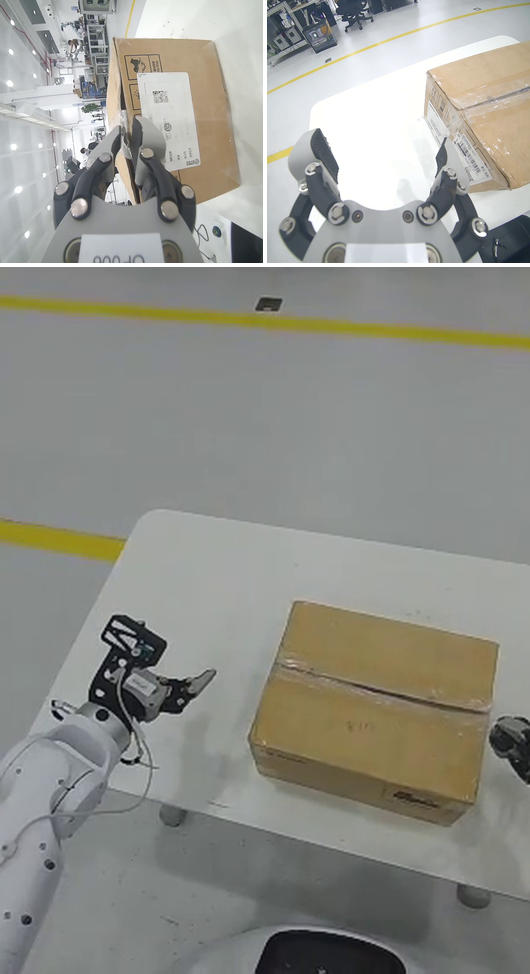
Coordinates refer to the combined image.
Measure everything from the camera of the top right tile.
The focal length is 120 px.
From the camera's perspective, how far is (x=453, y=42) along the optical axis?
1.716 metres

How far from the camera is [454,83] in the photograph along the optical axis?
218mm

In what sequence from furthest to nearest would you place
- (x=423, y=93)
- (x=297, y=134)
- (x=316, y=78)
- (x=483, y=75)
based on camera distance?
(x=316, y=78) > (x=297, y=134) > (x=423, y=93) > (x=483, y=75)

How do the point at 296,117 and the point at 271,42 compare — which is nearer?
the point at 296,117

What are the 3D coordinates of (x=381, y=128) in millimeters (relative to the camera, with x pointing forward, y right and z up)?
(394, -57, 10)

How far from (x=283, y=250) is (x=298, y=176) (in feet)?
3.964

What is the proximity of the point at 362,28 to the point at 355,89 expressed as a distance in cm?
293.2

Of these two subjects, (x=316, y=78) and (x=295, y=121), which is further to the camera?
(x=316, y=78)

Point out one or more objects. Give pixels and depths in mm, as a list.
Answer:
- tape (503, 94): 199 mm

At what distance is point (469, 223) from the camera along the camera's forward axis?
0.066 metres

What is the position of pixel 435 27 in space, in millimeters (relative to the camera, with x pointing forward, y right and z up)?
(2030, 629, 1782)

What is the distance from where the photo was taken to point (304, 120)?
1.241 meters

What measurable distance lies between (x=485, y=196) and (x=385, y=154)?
25.5cm

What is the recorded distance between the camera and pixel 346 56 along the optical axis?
6.269ft

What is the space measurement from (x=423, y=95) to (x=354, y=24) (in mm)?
3520

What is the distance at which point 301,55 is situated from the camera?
7.377ft

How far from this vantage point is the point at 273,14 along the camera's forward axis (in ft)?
6.105

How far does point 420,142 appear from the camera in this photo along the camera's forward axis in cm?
35.7
